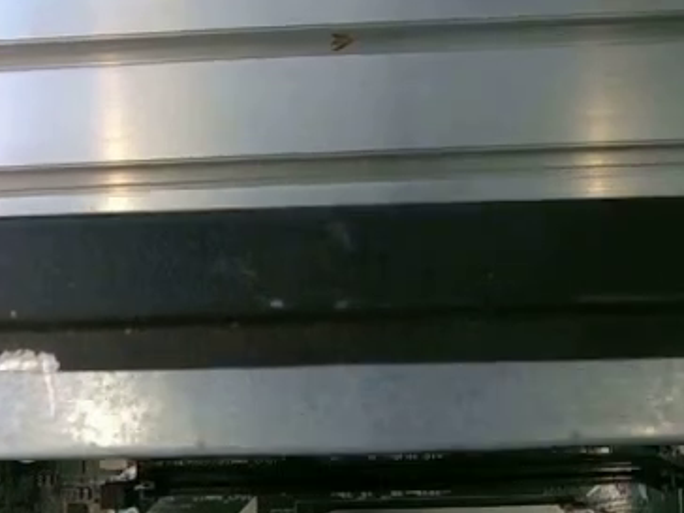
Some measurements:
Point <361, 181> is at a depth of 23.8cm.
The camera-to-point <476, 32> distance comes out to 24.2cm.
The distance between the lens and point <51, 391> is 5.5cm.
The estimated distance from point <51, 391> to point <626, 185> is 21.9cm.
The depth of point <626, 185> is 24.1cm.
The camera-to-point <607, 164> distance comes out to 24.2cm.
